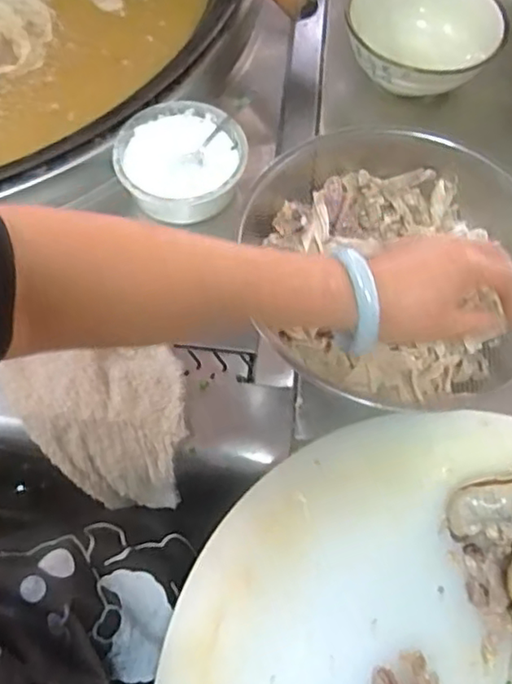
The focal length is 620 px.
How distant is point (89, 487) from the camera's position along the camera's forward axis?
1.788 ft

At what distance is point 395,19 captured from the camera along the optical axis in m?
0.638

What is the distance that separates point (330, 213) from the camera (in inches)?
22.84

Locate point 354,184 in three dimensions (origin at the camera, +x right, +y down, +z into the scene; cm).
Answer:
(9.0, -14.8, 58.7)

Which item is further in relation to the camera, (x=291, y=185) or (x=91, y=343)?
(x=291, y=185)

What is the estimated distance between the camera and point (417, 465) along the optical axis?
491mm

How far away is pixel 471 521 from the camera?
458 mm

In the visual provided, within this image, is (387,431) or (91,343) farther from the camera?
(387,431)

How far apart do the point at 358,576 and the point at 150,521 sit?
204 millimetres

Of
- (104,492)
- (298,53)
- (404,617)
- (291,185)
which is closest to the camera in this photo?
(404,617)

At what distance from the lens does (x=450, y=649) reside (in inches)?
17.34

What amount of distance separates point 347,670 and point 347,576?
0.195 feet

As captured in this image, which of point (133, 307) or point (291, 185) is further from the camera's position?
point (291, 185)

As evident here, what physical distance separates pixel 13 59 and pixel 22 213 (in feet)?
1.736

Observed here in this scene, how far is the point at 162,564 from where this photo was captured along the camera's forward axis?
541mm

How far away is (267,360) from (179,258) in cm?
29.8

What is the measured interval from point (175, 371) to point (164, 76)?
0.335 meters

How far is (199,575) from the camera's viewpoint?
46.6cm

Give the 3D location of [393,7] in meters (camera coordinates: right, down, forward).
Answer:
(0.137, -0.339, 0.632)

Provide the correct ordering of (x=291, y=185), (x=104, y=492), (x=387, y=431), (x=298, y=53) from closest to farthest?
(x=387, y=431)
(x=104, y=492)
(x=291, y=185)
(x=298, y=53)

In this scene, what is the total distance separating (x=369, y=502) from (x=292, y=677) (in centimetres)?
13.2

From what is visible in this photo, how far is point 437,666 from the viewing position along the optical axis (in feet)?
1.433

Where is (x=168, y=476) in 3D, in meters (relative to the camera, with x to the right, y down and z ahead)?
(-0.079, 0.117, 0.545)
